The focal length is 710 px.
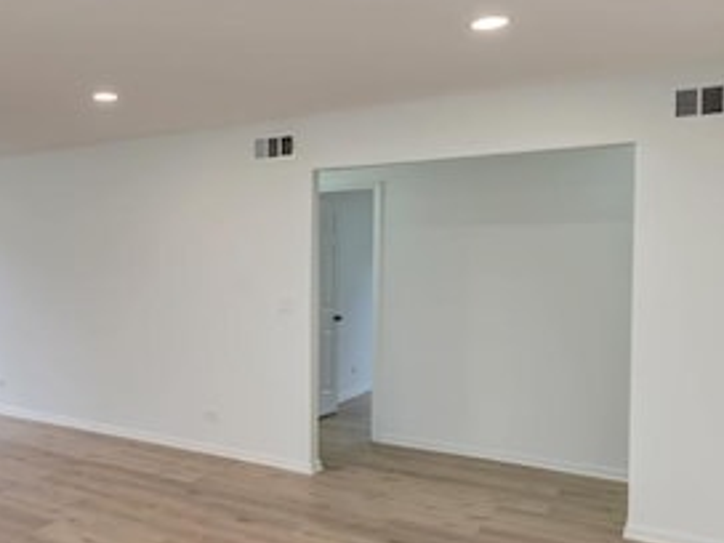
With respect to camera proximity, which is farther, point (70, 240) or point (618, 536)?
point (70, 240)

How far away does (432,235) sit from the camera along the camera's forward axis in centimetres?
625

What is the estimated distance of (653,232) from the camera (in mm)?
4354

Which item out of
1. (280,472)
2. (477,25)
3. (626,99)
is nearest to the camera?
(477,25)

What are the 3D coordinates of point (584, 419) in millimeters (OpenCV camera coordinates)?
(1511, 1083, 5793)

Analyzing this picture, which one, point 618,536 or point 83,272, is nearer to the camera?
point 618,536

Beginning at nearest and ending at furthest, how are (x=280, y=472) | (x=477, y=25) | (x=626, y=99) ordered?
(x=477, y=25)
(x=626, y=99)
(x=280, y=472)

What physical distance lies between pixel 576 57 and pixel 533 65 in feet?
0.69

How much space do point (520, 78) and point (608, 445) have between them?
2826mm

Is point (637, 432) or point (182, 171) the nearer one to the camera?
point (637, 432)

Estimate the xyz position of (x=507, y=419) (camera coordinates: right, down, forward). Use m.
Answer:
(1.03, 1.15, 6.02)

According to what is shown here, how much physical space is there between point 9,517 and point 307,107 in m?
3.24

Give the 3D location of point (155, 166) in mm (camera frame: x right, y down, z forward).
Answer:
(-1729, -875, 5691)

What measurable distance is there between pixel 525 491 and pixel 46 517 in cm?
317

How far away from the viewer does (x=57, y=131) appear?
17.2 ft

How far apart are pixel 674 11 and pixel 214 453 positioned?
13.4ft

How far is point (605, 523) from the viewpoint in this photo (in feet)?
15.3

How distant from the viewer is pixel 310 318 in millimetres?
5189

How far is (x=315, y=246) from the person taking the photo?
5238 mm

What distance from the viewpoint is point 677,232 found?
4.31 meters

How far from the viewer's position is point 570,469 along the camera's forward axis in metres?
5.80

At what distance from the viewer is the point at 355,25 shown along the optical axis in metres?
3.21

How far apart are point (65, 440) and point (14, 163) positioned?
2.71m
